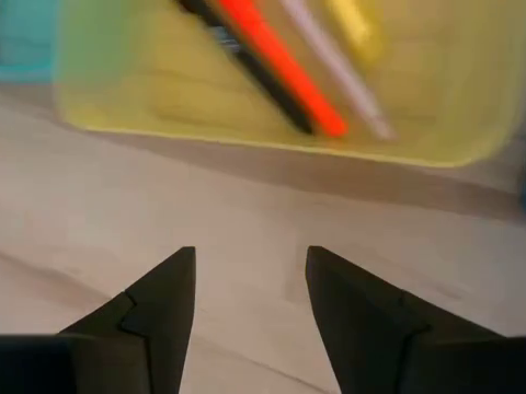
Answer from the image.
Compute the lateral displacement of the black pen from the center of the fingertips. [mm] A rough figure will do. Write numbers in words.
Answer:
Twenty-six millimetres to the right.
The yellow bin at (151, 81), left of the hand or right of it?
Answer:
Left.
For pointing straight at the black pen, is the needed shift up or down in the camera frame?
Answer:
Up.
200 millimetres forward along the gripper axis — would that still leave it short of the black pen?
Answer:
No.
Would a 300 millimetres advance of the TCP along its approach vector fall short of the yellow bin?
Answer:
No.
Gripper vs the yellow bin in the camera picture: move up or move down to point straight at it?
Answer:
Up.
